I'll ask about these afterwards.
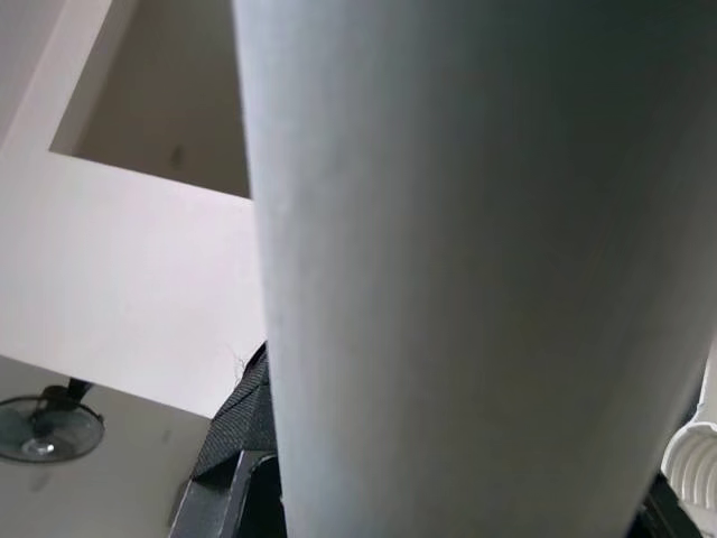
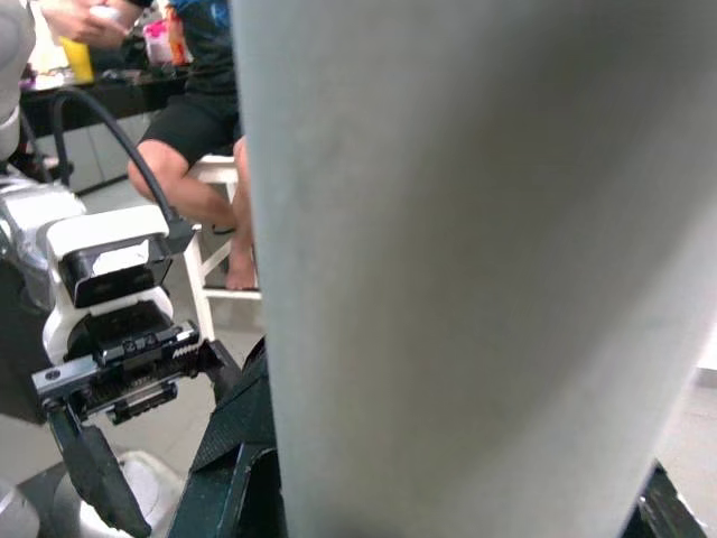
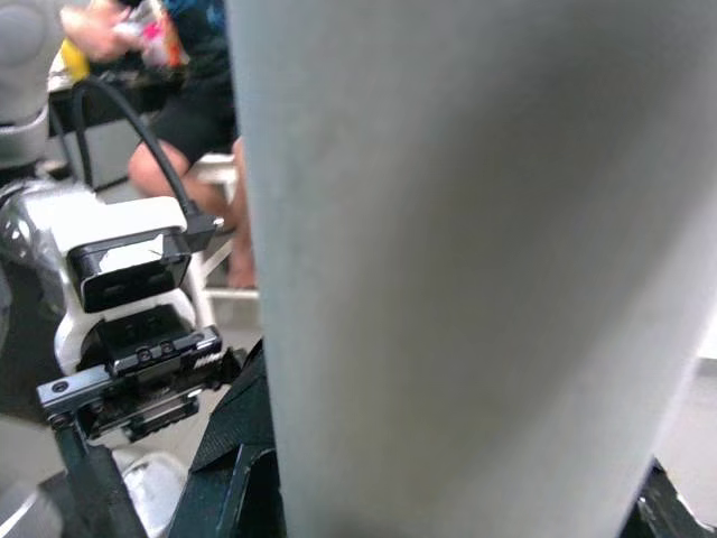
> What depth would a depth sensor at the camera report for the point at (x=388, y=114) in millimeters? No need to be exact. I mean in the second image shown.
38
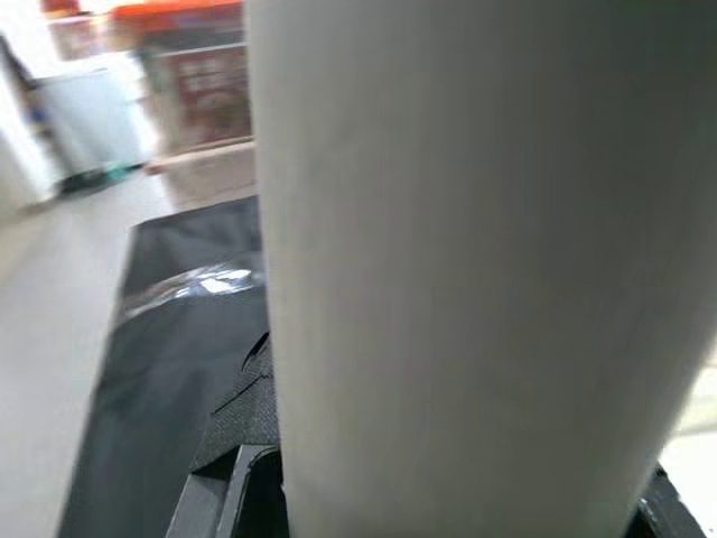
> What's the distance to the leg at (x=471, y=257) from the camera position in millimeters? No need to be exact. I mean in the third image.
41
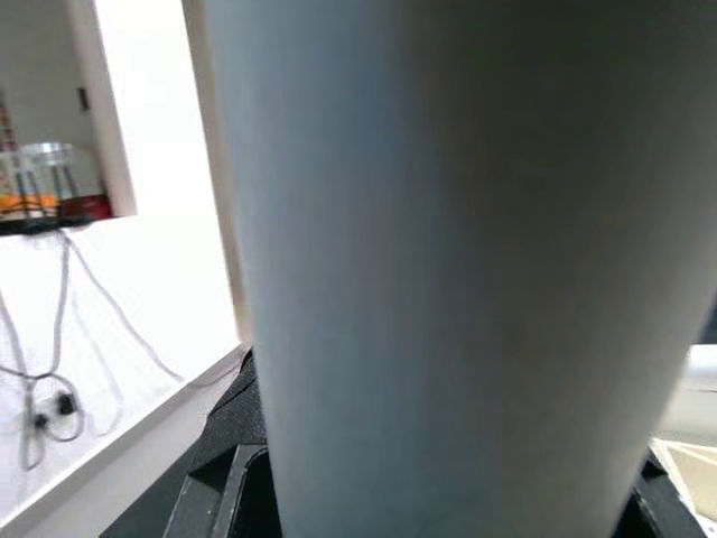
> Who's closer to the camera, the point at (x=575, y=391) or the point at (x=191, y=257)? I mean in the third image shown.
point at (x=575, y=391)
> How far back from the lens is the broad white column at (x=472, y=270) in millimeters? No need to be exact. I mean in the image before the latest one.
40
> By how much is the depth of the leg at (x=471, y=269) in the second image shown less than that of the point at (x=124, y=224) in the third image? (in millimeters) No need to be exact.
137
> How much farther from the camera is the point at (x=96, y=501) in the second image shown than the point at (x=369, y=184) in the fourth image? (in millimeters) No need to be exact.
152
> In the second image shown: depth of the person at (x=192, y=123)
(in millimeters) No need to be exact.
953
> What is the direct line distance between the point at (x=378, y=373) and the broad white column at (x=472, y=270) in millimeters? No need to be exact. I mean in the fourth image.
15
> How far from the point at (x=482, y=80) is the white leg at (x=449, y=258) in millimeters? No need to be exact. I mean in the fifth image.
17
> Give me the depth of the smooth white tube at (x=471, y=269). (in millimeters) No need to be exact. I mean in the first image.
39
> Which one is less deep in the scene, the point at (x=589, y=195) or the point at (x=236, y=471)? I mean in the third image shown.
point at (x=589, y=195)
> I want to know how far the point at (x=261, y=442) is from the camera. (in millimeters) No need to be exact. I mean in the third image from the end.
63
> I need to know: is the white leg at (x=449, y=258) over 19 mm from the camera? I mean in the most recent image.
yes
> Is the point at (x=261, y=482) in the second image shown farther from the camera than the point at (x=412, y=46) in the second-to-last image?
yes
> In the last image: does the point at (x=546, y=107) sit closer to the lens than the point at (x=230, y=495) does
yes
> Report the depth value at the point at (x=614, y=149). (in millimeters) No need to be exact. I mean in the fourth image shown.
35
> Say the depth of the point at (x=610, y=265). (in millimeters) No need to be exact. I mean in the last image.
45
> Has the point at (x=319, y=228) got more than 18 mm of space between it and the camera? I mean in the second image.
yes
